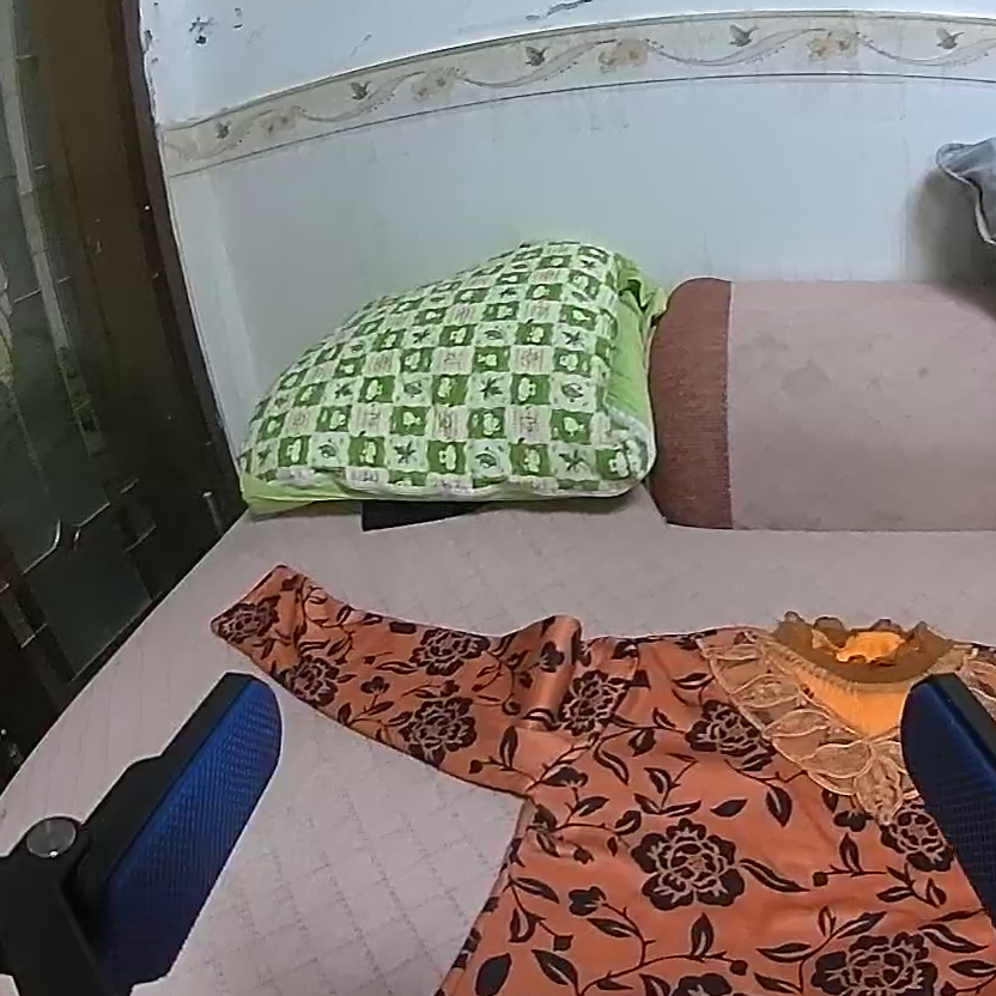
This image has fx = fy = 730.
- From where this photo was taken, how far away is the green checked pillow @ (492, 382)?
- That's 81.6 centimeters.
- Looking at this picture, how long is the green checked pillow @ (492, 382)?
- It's 48.0 centimeters long.
